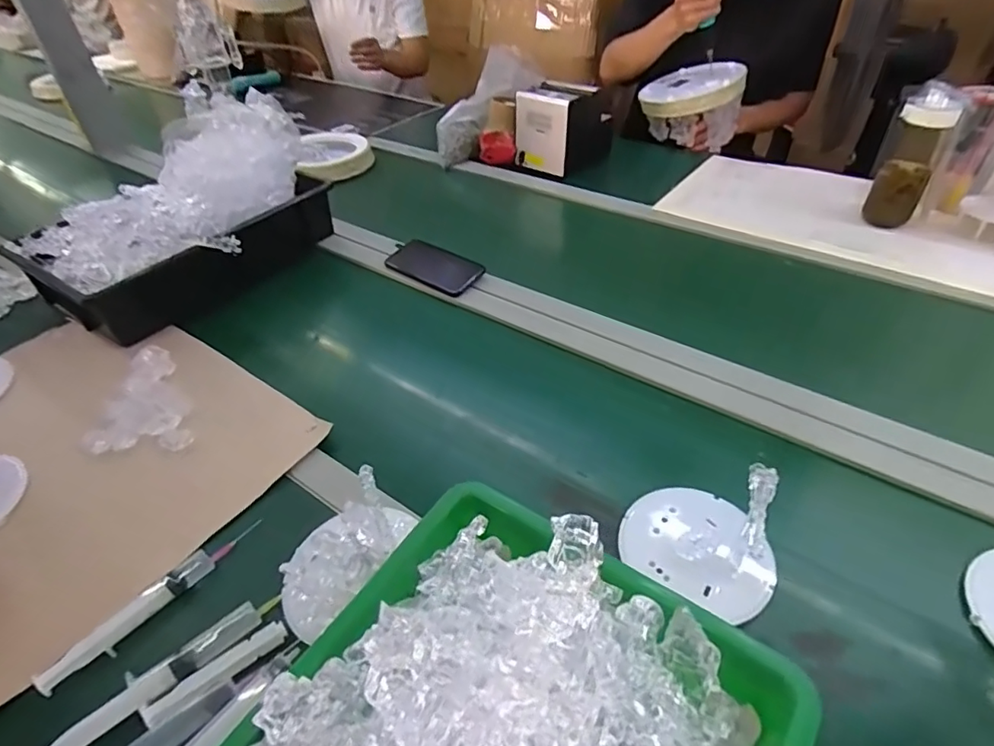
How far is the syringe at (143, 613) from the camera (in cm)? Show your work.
Edges: (37, 692), (261, 519)
Physical span ≈ 24.6 cm
Span in the image = √((261 − 37)² + (692 − 519)²) = 283 px
Focal length ≈ 540 px
Distance = focal length × physical span / span in the image = 540 × 24.6 / 283 = 46.9 cm
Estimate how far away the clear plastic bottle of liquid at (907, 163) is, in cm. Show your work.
Edges: (944, 82), (877, 227)
Physical span ≈ 25.5 cm
Span in the image = √((944 − 877)² + (227 − 82)²) = 160 px
Distance = focal length × physical span / span in the image = 540 × 25.5 / 160 = 86.1 cm
